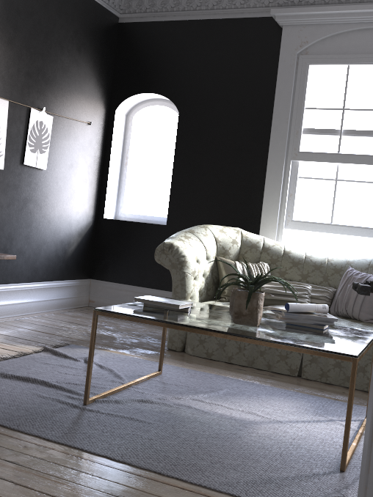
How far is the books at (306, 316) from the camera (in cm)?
398.6
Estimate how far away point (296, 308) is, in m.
3.96
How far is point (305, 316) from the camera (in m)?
3.99
